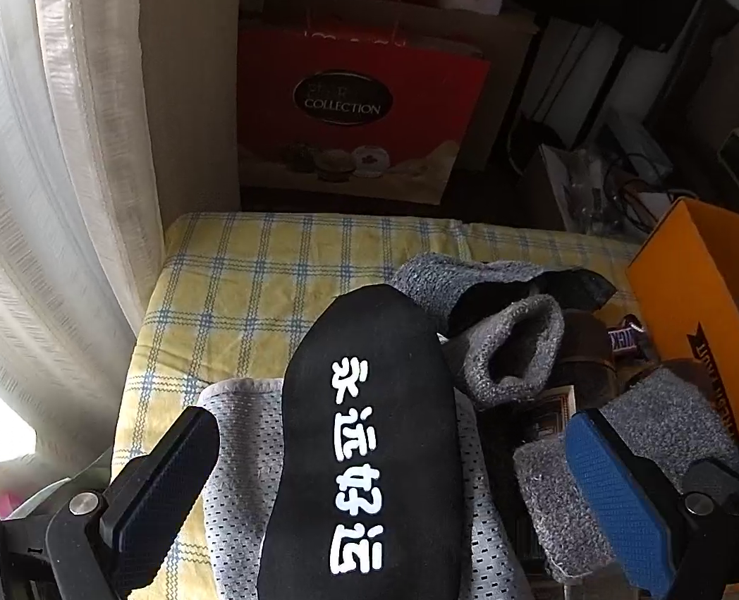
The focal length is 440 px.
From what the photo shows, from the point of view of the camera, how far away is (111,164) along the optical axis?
0.197 meters

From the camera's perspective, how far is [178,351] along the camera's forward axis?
9.55 inches

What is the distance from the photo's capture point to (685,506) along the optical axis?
0.062 meters

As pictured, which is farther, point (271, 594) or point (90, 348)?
point (90, 348)

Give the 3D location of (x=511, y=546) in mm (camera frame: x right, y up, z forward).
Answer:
(51, -92, 137)

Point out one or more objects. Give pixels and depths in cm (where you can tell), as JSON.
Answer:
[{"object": "grey mesh cloth", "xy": [241, 469]}, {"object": "yellow checked table", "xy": [255, 272], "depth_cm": 28.6}, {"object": "black eye mask", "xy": [368, 469], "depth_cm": 16.2}]

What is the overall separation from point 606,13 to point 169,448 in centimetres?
95.4

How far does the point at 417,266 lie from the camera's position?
0.244 metres

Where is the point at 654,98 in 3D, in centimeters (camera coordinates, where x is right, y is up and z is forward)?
(72.1, 51.4, 84.9)

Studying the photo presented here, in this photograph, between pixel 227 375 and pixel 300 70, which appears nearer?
pixel 227 375

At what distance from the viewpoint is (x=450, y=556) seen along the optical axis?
12.6 cm

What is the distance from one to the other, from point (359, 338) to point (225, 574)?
0.124 meters

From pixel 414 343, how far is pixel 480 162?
22.89 inches

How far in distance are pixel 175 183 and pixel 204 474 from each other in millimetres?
259

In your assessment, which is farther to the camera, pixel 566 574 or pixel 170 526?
pixel 566 574

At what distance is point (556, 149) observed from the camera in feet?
2.178

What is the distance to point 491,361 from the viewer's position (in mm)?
172

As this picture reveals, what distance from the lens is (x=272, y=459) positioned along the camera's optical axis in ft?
0.644
